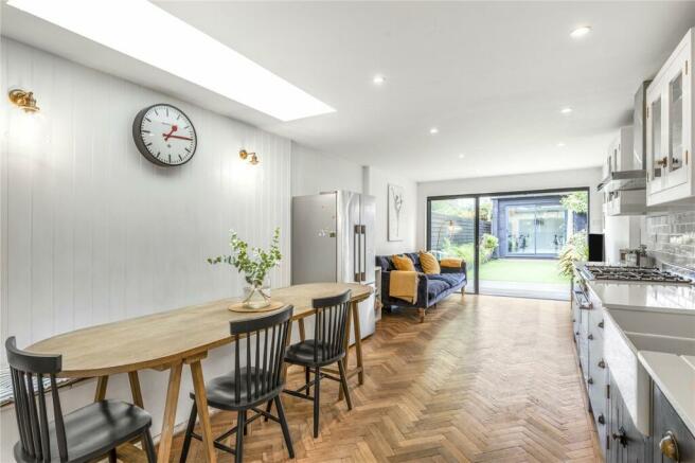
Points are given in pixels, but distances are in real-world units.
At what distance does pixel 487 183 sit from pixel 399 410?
5.58 metres

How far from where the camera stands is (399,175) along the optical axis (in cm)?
680

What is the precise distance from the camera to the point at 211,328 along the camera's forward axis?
6.18ft

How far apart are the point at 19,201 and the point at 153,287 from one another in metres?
0.96

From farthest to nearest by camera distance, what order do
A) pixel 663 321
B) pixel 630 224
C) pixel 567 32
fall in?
1. pixel 630 224
2. pixel 567 32
3. pixel 663 321

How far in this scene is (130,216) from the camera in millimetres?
2455

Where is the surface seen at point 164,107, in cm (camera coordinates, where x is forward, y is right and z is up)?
(261, -139, 95)

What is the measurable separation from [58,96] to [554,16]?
9.41 feet

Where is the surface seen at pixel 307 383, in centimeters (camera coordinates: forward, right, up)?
(266, -31, -118)

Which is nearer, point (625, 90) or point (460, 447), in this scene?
point (460, 447)

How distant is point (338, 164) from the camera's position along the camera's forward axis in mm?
5191

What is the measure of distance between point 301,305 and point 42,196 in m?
1.69

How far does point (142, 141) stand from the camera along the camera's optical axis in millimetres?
2469

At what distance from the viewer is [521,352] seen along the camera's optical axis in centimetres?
374

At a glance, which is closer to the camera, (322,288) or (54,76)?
(54,76)

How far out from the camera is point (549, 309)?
5.69 meters

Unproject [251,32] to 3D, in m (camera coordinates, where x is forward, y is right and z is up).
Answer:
(1.93, -0.54, 1.13)

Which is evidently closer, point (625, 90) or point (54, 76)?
point (54, 76)

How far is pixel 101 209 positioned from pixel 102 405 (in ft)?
4.23

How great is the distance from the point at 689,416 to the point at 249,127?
3.59 meters

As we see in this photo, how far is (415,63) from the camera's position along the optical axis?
228 centimetres

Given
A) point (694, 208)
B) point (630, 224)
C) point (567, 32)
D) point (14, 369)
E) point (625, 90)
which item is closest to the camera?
point (14, 369)

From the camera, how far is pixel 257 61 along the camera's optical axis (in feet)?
7.43
